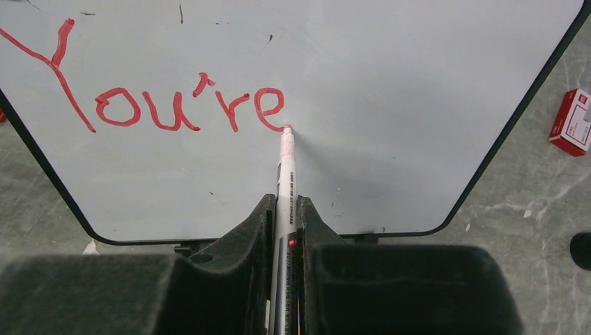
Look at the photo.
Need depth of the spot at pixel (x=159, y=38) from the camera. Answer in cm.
14.4 cm

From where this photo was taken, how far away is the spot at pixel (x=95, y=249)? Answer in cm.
26.3 cm

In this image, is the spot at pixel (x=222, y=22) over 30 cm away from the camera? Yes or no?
No

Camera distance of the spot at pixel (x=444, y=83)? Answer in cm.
17.4 cm

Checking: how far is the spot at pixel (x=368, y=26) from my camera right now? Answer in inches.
5.8 in

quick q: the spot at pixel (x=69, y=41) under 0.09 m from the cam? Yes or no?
No

